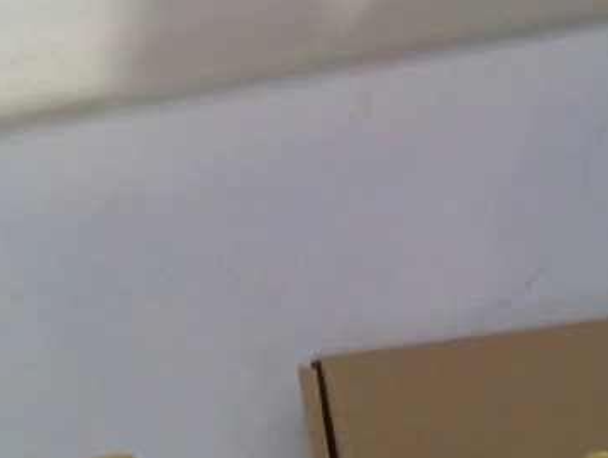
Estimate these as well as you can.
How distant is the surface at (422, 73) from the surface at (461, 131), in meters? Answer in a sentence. The Euclidean distance from the surface at (461, 131) to the surface at (422, 73) measures 0.070 metres.
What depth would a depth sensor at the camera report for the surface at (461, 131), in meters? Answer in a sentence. Measured from the camera, the surface at (461, 131) is 0.494 metres away.
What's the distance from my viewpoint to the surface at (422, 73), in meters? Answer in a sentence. The surface at (422, 73) has a depth from the camera of 0.535 metres.
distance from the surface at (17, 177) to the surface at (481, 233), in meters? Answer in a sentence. The straight-line distance between the surface at (17, 177) and the surface at (481, 233) is 0.310 metres.
